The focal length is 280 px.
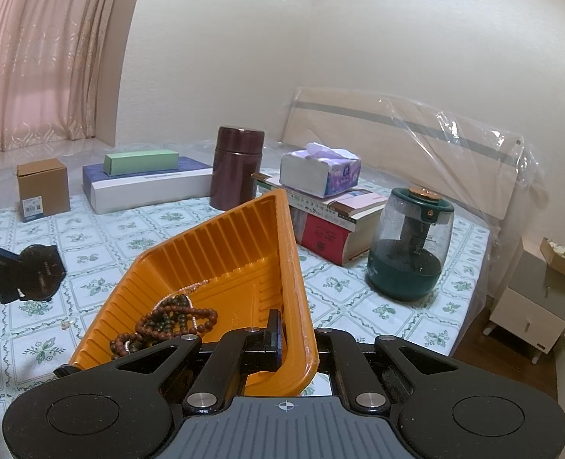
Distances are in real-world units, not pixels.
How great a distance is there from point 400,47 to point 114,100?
1649 millimetres

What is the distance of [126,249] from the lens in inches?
16.29

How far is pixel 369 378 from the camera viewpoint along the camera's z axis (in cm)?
6.3

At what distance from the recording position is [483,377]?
5.2cm

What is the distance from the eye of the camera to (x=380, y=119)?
1.56 meters

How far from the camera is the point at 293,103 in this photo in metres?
1.98

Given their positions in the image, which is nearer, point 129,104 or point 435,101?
point 129,104

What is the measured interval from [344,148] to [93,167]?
144.4 cm

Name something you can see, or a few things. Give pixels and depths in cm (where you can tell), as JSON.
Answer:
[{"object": "nightstand", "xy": [536, 297]}, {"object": "maroon canister", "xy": [236, 166], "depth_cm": 62.0}, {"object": "blue-white box", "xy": [144, 182], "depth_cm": 57.9}, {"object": "floral cloth", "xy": [93, 251], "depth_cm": 39.3}, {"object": "cardboard box", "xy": [43, 189], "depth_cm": 44.6}, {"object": "green humidifier", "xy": [409, 243], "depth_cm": 38.2}]

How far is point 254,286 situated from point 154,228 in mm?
312

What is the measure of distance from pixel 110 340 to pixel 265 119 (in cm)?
188.2

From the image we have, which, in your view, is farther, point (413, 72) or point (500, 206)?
point (413, 72)

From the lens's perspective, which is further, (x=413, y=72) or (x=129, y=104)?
(x=413, y=72)

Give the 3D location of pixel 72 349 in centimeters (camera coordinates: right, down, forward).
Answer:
(-21.5, 11.8, 21.6)

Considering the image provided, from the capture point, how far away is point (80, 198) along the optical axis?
0.58 metres

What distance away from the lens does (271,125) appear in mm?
1945

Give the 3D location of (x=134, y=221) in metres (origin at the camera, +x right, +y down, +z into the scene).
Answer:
(-0.290, -0.019, 0.515)

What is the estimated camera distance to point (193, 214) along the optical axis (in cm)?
58.4
